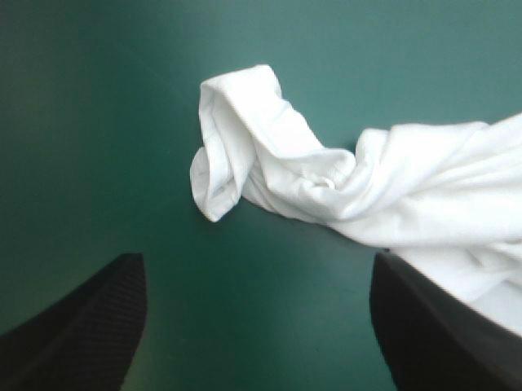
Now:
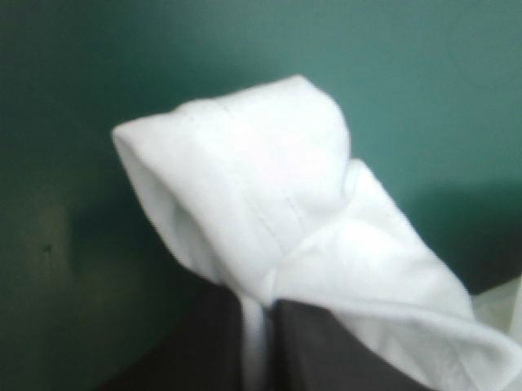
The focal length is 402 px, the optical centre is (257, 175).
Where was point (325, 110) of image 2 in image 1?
[276, 83]
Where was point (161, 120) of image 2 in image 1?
[213, 80]
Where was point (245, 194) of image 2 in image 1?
[243, 104]
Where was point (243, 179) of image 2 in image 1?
[242, 99]
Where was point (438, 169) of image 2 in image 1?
[330, 112]
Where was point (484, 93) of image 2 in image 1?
[345, 80]
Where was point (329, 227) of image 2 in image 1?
[279, 127]
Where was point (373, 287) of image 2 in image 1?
[298, 149]
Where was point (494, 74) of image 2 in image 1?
[348, 73]
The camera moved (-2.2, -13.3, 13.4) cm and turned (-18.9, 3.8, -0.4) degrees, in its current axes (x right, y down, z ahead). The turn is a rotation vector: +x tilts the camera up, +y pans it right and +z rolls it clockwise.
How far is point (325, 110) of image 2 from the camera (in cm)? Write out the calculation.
Same point in image 1: (276, 83)
Lens distortion: small
With the camera's turn undone = (276, 83) rotated by (18.9, -3.8, 0.4) degrees = (251, -74)
Shift in y = -74 - 110 = -184 px
Pixels from centre = -74 - 175 = -249 px
Depth = (focal length · move down - pixels from centre · move ahead) / shift = (402 · (-13.3) - (-249) · 13.4) / (-184) = (-5346.6 - (-3336.6)) / (-184) = -2010 / (-184) = 10.9 cm
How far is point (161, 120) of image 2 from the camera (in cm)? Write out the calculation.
Same point in image 1: (213, 80)
Lens distortion: small
With the camera's turn undone = (213, 80) rotated by (18.9, -3.8, 0.4) degrees = (178, -81)
Shift in y = -81 - 120 = -201 px
Pixels from centre = -81 - 175 = -256 px
Depth = (focal length · move down - pixels from centre · move ahead) / shift = (402 · (-13.3) - (-256) · 13.4) / (-201) = (-5346.6 - (-3430.4)) / (-201) = -1916.2 / (-201) = 9.5 cm
